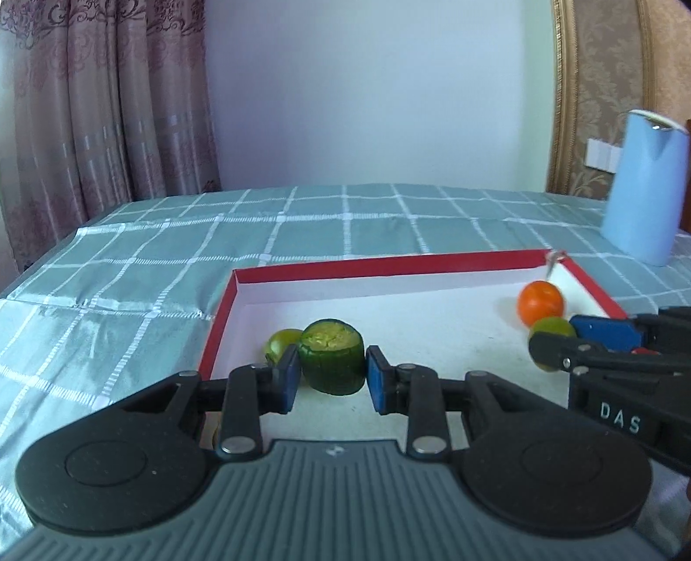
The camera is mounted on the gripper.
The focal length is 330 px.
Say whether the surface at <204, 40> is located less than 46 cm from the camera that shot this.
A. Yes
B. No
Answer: B.
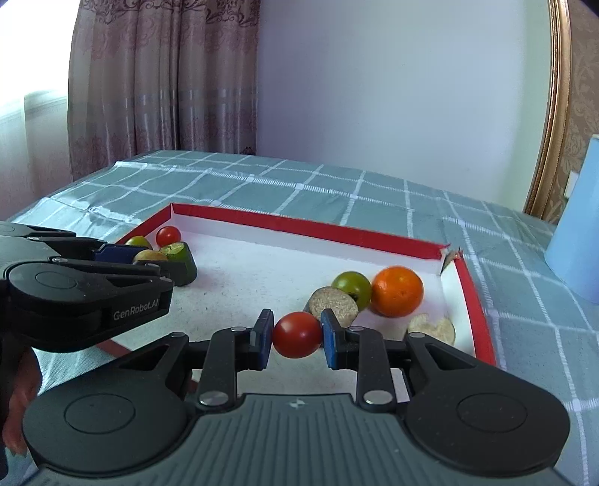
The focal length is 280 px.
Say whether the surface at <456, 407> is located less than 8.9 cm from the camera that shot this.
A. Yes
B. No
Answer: A.
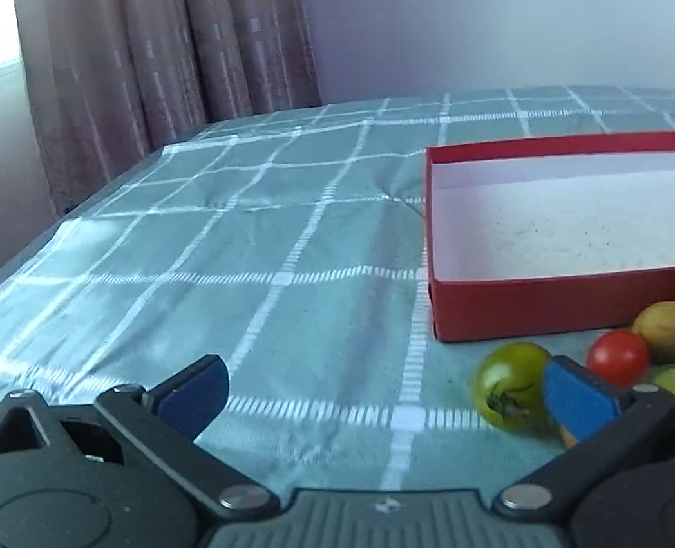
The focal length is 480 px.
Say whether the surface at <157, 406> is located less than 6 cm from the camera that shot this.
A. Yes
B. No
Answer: B.
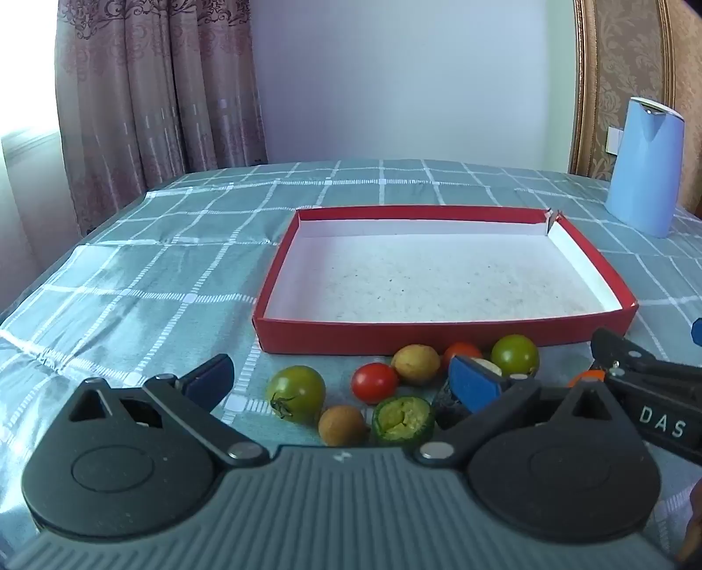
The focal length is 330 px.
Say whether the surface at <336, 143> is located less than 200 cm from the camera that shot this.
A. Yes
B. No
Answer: A.
